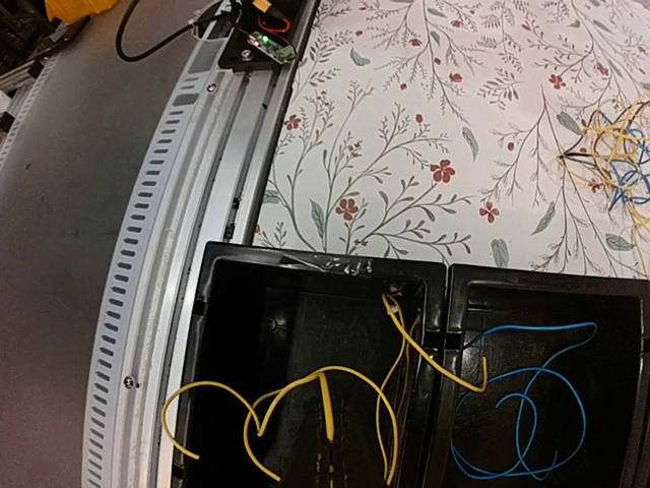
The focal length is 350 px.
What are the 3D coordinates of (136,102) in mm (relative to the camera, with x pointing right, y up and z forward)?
(-211, 155, 323)

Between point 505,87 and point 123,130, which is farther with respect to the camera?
point 123,130

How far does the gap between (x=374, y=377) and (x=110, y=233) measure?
0.26 metres

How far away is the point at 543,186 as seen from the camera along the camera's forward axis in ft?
0.75

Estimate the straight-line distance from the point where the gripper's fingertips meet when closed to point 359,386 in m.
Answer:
0.12

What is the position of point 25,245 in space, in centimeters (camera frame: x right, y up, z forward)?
(-35.2, -0.4, 29.9)

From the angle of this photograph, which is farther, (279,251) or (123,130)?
(123,130)

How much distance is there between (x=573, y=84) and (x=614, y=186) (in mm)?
109

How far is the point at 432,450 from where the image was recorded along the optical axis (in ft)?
0.41

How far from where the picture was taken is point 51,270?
0.920ft

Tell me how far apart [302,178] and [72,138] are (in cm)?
30.8

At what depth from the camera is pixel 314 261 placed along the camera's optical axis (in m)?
0.16

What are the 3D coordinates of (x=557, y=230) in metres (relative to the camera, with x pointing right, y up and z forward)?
(0.171, 0.009, 0.218)

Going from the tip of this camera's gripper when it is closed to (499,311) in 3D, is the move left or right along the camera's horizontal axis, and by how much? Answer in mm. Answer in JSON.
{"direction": "right", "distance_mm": 111}

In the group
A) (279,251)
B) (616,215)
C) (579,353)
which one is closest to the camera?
(279,251)

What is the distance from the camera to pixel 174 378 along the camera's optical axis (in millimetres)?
231

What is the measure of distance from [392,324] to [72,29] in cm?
68.1

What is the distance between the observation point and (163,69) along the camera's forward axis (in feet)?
1.09

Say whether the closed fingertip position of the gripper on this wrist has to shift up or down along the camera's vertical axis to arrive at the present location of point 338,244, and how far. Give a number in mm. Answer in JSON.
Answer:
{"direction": "up", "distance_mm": 51}

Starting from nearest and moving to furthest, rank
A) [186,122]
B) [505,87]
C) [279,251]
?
[279,251] < [505,87] < [186,122]

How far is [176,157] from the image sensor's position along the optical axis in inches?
11.33

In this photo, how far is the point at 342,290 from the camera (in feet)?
0.66

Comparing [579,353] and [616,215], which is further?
[616,215]

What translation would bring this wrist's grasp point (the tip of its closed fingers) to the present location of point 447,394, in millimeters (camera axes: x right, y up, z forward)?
(51, -13, 40)

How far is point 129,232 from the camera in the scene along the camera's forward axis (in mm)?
274

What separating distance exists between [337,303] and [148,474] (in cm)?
21.2

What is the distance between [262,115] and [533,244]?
243 millimetres
